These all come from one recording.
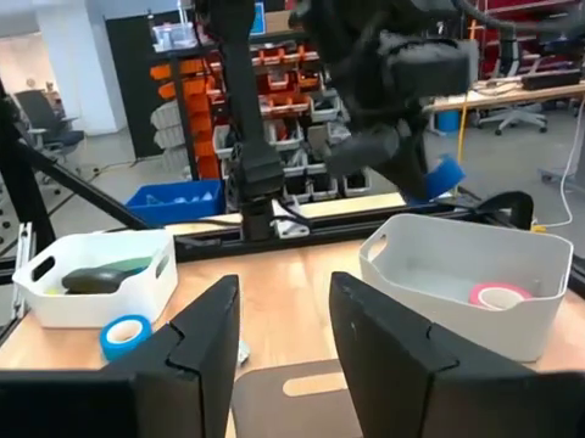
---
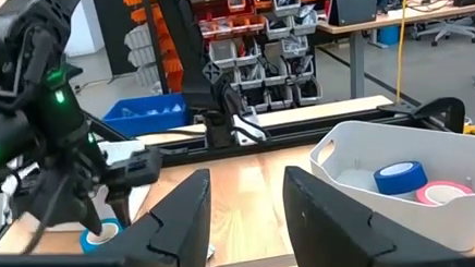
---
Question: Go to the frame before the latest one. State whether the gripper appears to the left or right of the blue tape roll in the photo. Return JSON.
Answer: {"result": "right"}

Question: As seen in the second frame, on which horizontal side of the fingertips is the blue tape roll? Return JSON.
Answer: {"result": "right"}

